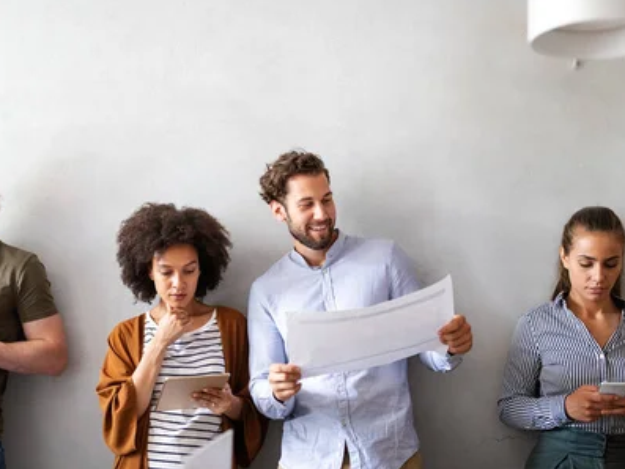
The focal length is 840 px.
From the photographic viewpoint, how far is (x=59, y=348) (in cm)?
316

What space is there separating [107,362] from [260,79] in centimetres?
121

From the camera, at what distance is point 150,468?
285 cm

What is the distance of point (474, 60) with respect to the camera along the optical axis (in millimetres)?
3143

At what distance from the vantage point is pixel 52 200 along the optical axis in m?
3.38

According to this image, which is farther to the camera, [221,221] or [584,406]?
[221,221]

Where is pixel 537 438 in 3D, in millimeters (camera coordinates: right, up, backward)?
(801, -726, -3033)

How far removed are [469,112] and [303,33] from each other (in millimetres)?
703

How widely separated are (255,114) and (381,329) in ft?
3.73

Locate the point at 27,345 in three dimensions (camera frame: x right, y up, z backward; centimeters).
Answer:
(-104, -41, -307)

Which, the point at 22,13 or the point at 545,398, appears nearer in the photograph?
the point at 545,398

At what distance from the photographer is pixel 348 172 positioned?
3.18 metres

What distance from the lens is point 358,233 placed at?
3161 mm

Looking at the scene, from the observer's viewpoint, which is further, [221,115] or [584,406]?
[221,115]

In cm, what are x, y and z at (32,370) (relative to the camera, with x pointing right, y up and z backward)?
(-104, -50, -310)

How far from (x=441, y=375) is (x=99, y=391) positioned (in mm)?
1226

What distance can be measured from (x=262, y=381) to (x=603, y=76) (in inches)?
64.6

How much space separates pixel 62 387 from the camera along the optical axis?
10.9 feet

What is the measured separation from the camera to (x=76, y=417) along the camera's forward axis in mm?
3313

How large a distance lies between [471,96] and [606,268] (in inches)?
31.4

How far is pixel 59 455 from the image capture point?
331cm
